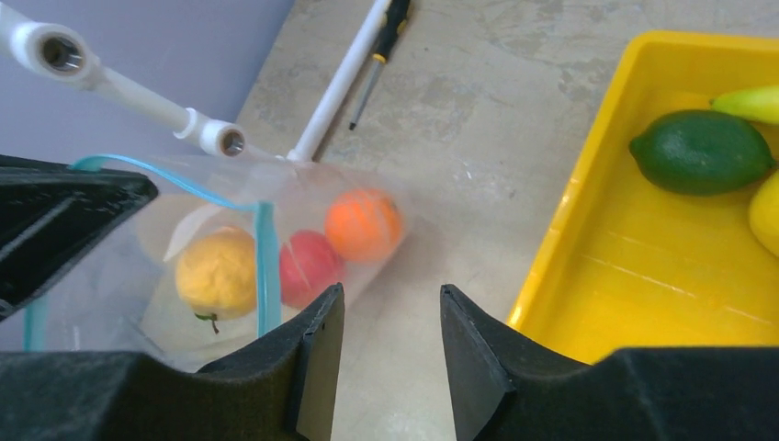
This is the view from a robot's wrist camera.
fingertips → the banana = 314 millimeters.
